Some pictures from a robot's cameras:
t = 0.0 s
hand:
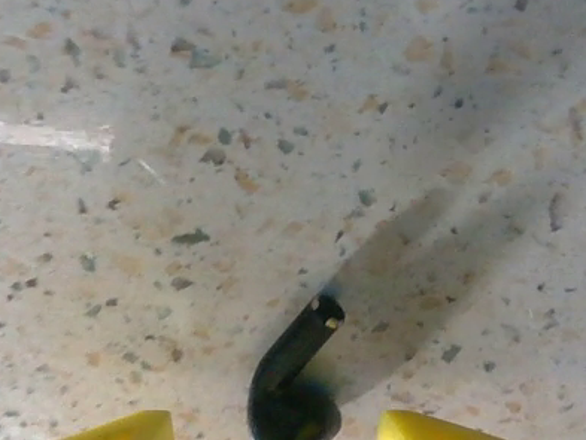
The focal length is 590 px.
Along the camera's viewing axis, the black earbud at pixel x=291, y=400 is 0.101 m out.
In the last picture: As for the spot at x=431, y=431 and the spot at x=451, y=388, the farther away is the spot at x=451, y=388.
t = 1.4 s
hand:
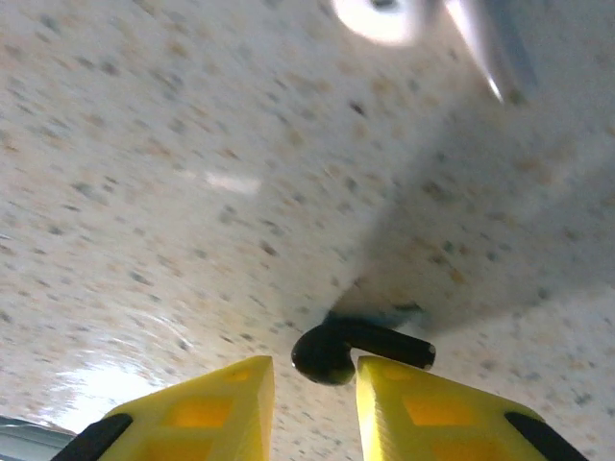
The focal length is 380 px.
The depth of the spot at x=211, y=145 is 0.074 m.
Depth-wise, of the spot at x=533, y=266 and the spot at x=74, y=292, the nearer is the spot at x=533, y=266.
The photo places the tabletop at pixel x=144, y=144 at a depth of 0.077 m.
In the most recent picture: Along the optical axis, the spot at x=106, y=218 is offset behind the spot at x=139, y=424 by 0.028 m.
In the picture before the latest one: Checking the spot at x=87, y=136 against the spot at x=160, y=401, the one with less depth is the spot at x=87, y=136.
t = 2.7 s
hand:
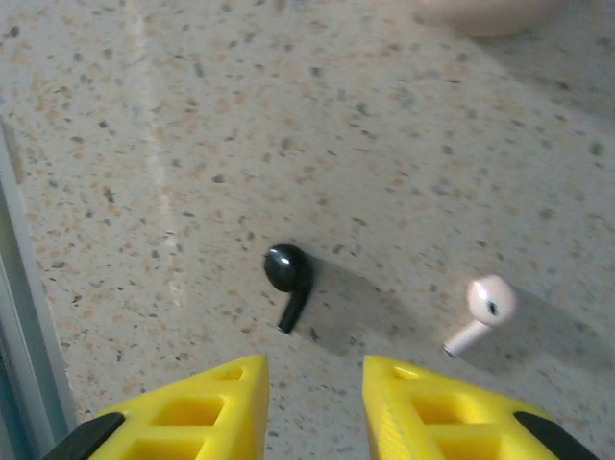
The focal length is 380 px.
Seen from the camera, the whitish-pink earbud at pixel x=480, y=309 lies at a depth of 0.123 m.
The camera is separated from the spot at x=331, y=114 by 0.116 m.
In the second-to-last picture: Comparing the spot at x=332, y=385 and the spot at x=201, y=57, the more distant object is the spot at x=332, y=385.
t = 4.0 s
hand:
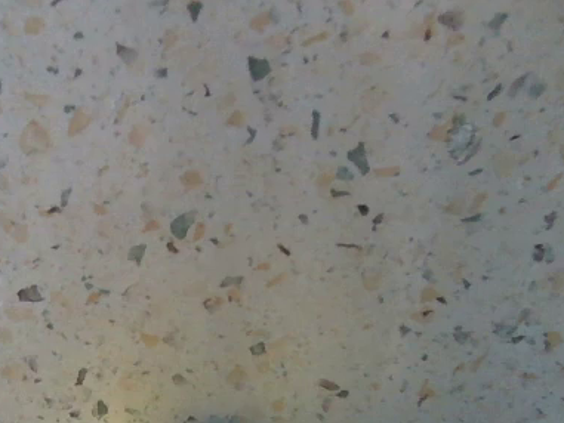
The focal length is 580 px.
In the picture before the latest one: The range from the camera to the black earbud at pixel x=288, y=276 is 0.121 m.
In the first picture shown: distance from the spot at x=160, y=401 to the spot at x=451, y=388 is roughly 0.053 m
